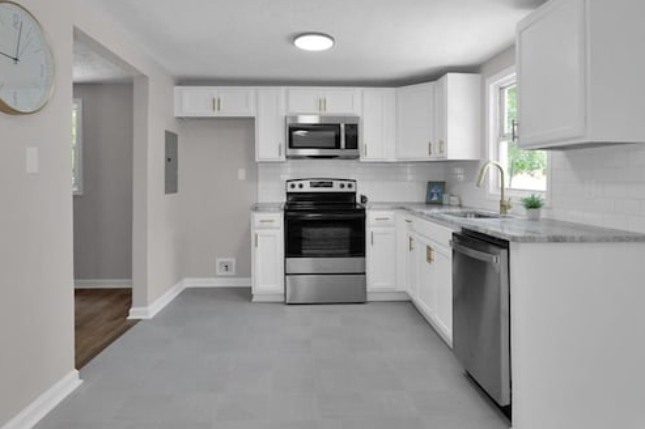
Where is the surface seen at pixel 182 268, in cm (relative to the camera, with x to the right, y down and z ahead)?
(-152, 58, 472)

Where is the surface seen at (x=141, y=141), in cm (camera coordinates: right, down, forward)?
(-155, -63, 368)

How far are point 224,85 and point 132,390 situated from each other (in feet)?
10.5

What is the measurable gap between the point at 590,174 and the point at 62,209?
9.68 feet

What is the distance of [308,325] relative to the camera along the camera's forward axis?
3.59 m

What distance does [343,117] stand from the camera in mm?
4398

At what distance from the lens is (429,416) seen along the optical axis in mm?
2189

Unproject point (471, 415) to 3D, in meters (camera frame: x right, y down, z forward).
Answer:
(0.75, 1.00, 2.21)

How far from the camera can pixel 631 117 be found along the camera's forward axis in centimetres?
200

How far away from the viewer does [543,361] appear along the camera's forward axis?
1.98 meters

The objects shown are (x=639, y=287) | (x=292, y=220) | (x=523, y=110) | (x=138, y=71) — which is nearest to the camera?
(x=639, y=287)

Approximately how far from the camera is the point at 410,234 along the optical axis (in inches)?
159

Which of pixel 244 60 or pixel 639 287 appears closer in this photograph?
pixel 639 287

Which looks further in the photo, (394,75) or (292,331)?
(394,75)

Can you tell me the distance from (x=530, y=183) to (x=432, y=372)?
1.58m

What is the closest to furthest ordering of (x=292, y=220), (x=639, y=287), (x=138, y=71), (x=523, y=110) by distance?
1. (x=639, y=287)
2. (x=523, y=110)
3. (x=138, y=71)
4. (x=292, y=220)

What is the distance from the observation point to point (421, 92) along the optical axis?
14.0ft

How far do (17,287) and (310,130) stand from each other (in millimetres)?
2950

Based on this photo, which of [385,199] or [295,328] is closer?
[295,328]

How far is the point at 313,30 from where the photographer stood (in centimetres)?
299

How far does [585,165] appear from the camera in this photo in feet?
8.17

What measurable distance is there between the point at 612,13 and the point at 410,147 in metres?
2.49

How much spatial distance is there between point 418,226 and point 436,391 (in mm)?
1591
